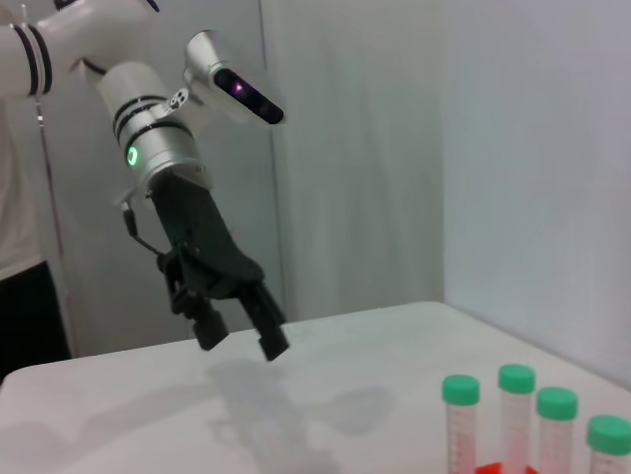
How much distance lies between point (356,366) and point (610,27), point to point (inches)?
Straight line: 17.3 inches.

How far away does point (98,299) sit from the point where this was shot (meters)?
It's about 1.813 meters away.

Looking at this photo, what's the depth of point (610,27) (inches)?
Looks like 23.2 inches.

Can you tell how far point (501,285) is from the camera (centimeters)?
Roughly 81.0 centimeters from the viewpoint.

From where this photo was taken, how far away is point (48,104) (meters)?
The depth is 1.670 meters.

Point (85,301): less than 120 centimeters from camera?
No

